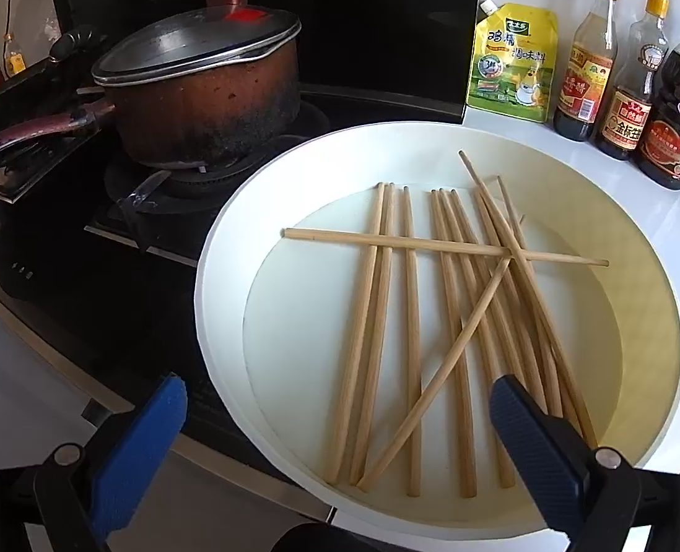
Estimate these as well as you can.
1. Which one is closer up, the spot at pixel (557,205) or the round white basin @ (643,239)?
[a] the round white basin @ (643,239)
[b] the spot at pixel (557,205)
[a]
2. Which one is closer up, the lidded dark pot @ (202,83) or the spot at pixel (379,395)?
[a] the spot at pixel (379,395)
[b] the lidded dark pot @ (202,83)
[a]
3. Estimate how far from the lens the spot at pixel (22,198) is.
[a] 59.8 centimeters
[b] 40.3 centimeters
[b]
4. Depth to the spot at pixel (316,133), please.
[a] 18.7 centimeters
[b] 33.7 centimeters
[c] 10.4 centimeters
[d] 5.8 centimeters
[b]
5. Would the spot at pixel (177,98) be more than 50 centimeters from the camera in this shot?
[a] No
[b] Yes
[a]
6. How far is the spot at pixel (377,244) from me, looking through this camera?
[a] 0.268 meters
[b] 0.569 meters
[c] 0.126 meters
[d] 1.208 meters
[a]
